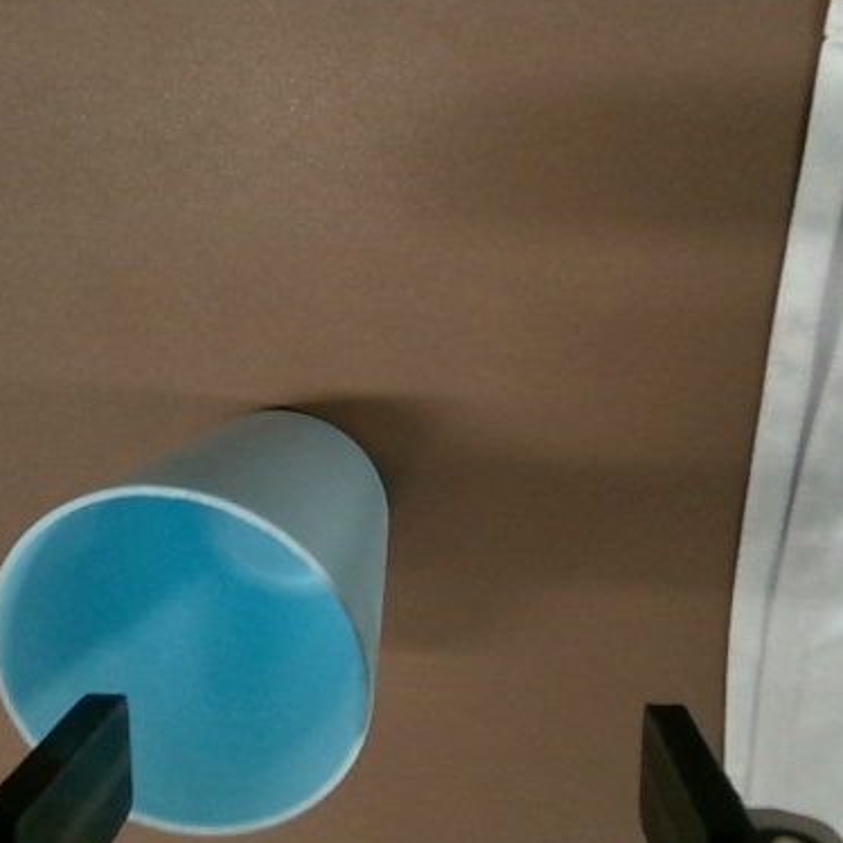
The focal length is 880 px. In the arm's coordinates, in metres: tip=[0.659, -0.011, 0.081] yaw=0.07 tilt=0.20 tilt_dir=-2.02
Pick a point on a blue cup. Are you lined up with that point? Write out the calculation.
Blue cup: at (199, 652)
Where the gripper would land: (435, 555)
Offset right in the image: about -0.057 m
Offset up in the image: about -0.013 m
Image right, in the arm's axes = (cos(yaw), sin(yaw)) = (cos(0.07), sin(0.07)) = (0.998, 0.070)
Image up, in the arm's axes = (-sin(yaw), cos(yaw)) = (-0.070, 0.998)
Move = offset right * image right + offset up * image up = -0.057 * (0.998, 0.070) + (-0.013) * (-0.070, 0.998) = (-0.056, -0.017) m
New position = tip + move = (0.659, -0.011) + (-0.056, -0.017) = (0.603, -0.028) m
Distance to move = sqrt((-0.056)^2 + (-0.017)^2) = 0.059 m
Lined up (within 0.02 m)? 0.059 >= 0.02, so no
